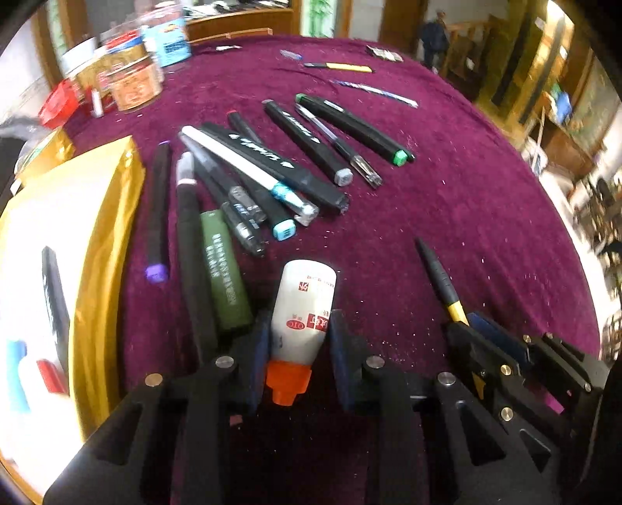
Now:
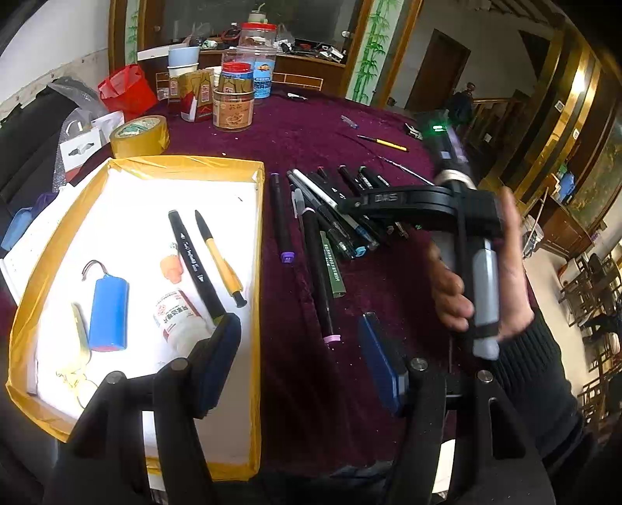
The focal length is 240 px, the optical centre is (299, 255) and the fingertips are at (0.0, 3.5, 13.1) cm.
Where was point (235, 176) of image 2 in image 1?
[101, 166]
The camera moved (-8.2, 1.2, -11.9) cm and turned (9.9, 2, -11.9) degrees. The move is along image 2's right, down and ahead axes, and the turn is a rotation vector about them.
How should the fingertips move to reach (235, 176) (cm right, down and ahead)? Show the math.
Same point in image 1: (101, 166)
Lens distortion: too large to triangulate
Depth ≈ 29.0 cm
Right of the camera ≈ -8.2 cm
Down from the camera ≈ -10.2 cm
From the fingertips = (right, down, depth) - fingertips = (-8.2, -10.2, 29.0) - (0.0, 3.5, 13.1) = (-8.2, -13.7, 15.9) cm
Between the fingers? no
